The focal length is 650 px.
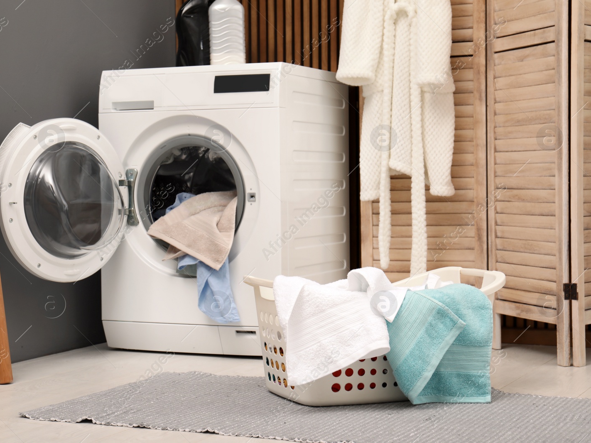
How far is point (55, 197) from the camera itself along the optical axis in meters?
2.16

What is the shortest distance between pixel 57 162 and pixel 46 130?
0.11m

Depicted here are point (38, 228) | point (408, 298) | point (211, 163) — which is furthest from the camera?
point (211, 163)

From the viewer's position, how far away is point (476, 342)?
169 cm

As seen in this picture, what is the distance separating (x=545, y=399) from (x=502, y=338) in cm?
96

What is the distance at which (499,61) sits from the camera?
7.90ft

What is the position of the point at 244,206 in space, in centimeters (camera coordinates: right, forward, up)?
(-18, 235, 5)

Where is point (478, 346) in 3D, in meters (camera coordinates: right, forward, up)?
(0.48, 1.69, -0.33)

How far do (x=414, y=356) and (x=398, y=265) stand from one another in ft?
3.33

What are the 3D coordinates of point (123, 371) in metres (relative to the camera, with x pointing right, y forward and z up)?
(-0.58, 2.18, -0.51)

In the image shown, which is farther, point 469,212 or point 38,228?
point 469,212

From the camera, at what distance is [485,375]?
172 centimetres

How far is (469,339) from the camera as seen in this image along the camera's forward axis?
168cm

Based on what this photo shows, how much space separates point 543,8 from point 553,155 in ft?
1.69

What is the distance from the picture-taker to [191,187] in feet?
8.30

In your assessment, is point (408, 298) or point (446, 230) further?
point (446, 230)

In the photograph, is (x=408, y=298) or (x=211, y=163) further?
(x=211, y=163)

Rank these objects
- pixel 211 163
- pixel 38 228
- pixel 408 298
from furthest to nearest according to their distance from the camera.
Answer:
pixel 211 163, pixel 38 228, pixel 408 298

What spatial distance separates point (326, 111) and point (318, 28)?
62 cm

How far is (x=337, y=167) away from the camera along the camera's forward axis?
2733mm

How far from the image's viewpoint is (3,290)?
7.58 ft

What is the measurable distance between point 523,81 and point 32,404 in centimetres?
193

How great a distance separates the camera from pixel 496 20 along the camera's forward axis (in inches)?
95.3
